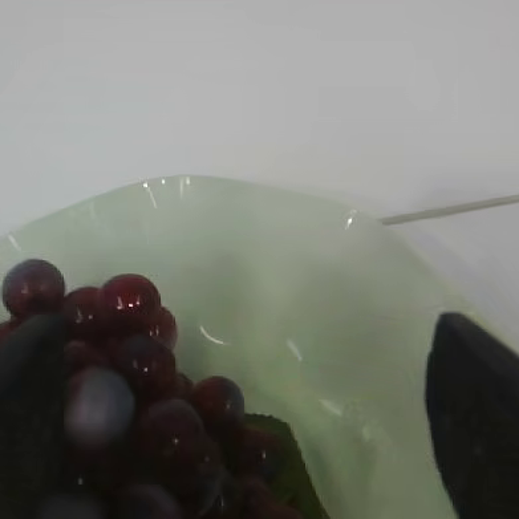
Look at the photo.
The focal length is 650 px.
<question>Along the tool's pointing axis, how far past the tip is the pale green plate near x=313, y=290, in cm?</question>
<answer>12.3 centimeters</answer>
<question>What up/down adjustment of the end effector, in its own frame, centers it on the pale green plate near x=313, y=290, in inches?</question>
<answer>2.2 inches down</answer>
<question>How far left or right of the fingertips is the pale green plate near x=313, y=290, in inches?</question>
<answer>1.1 inches to the right</answer>
